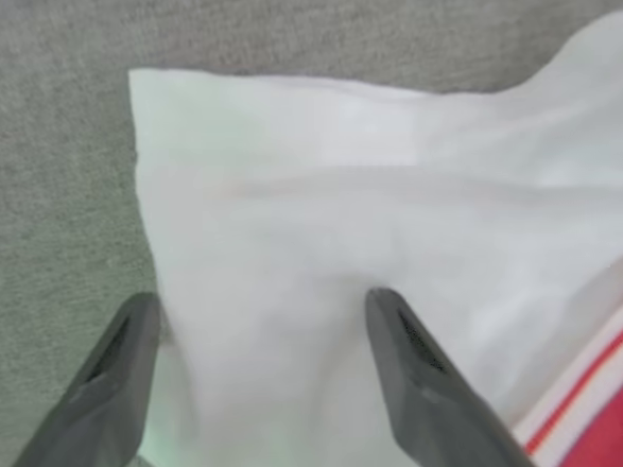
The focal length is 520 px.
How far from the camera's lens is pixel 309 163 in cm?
12.6

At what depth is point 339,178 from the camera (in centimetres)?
12.5

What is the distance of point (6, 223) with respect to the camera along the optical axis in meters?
0.13

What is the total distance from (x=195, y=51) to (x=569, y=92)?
9.0 centimetres

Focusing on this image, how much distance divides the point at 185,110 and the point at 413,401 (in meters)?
0.09

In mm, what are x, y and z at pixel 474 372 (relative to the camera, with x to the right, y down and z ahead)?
(37, 32, 120)

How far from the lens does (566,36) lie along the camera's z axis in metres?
0.13

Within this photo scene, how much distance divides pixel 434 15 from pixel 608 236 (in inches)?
2.62

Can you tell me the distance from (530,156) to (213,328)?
84 millimetres

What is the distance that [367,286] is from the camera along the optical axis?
4.77 inches

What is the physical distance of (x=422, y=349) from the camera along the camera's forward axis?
8.9 centimetres

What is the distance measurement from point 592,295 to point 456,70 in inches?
2.45

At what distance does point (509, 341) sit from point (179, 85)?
0.10 m

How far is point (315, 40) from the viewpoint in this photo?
0.13 m

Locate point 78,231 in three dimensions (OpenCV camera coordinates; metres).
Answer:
(-0.059, 0.000, 0.127)

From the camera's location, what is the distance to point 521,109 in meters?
0.13

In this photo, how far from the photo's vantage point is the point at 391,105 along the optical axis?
12.9 cm

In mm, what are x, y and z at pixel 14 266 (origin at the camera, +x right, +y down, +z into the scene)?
(-76, 8, 127)
